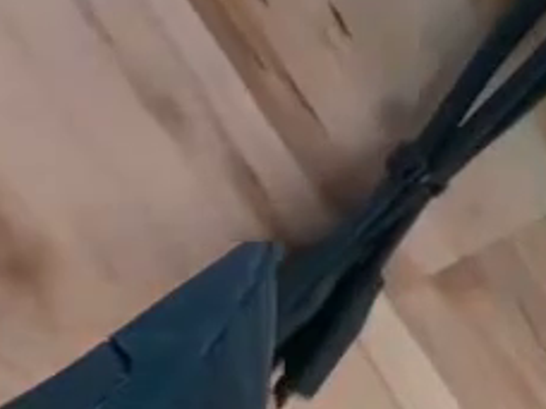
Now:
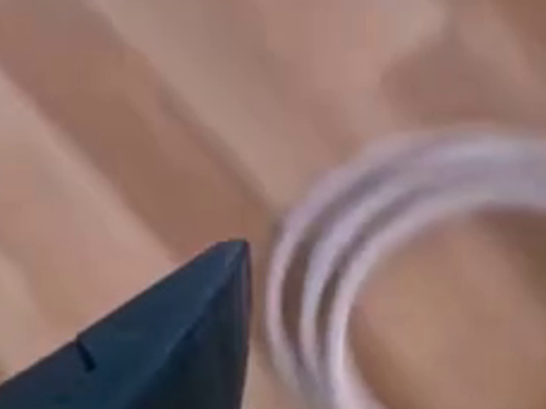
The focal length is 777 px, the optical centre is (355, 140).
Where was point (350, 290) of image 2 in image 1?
out of view
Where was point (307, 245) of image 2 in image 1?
out of view
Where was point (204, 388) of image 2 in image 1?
on the gripper
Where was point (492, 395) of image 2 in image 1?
out of view
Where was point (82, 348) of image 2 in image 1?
on the gripper
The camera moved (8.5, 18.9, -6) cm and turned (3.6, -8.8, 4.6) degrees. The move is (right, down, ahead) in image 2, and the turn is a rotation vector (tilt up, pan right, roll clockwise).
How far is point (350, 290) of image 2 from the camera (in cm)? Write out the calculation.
Match in image 1: out of view, so can't triangulate
Depth by eye ≈ 28.5 cm
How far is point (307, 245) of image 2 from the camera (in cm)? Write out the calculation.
Match in image 1: out of view, so can't triangulate
Depth by eye ≈ 28.0 cm
